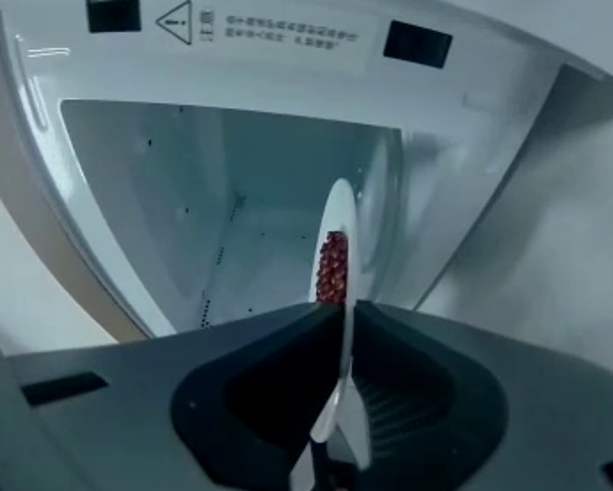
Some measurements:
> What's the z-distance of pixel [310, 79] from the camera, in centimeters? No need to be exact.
Somewhere near 8 centimeters.
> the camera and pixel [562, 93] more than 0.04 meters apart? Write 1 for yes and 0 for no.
1
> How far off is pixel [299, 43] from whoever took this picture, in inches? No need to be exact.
The depth is 3 inches.
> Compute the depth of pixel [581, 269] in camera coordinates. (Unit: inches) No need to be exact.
Pixel [581, 269] sits about 3 inches away.
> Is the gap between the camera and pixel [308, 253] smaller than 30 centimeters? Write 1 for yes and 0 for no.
0
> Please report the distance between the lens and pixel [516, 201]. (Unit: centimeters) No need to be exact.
Its depth is about 11 centimeters.
